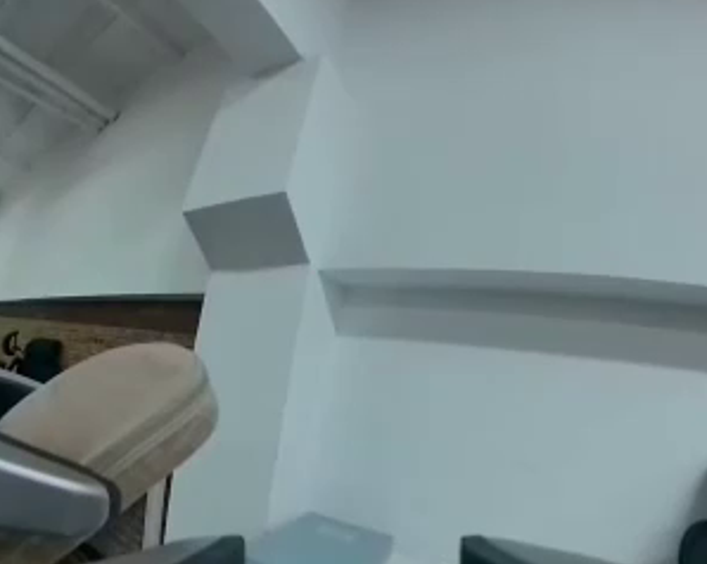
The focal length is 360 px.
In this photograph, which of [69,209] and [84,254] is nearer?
[84,254]

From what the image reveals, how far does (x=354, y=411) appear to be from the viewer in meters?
0.95

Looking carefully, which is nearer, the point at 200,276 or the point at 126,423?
the point at 126,423

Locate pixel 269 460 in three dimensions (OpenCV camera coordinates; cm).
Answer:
(-21.3, 44.4, 80.4)

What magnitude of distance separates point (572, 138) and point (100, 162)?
8.792ft

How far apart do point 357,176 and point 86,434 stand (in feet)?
3.28

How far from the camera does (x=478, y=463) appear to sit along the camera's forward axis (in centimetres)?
77.5

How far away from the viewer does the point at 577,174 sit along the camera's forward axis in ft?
2.56

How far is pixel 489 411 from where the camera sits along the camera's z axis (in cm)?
81.4

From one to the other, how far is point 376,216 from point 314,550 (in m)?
0.82

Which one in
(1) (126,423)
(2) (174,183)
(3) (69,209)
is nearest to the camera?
(1) (126,423)

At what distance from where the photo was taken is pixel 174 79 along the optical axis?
2.08 meters

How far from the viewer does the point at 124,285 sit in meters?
1.49

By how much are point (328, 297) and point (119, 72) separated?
8.772ft

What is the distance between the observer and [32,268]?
2279 millimetres

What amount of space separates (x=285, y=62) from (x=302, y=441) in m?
1.18

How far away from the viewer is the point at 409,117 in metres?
1.05

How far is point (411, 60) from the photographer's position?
1.15 metres

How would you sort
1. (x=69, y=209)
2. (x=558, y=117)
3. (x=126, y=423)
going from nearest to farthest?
(x=126, y=423) < (x=558, y=117) < (x=69, y=209)

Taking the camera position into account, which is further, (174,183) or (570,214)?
(174,183)

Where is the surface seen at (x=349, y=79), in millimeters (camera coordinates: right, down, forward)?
(-9, -720, 1230)

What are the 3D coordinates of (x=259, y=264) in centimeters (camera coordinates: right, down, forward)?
(-27.4, -5.7, 104.5)

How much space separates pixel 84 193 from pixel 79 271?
0.71 m
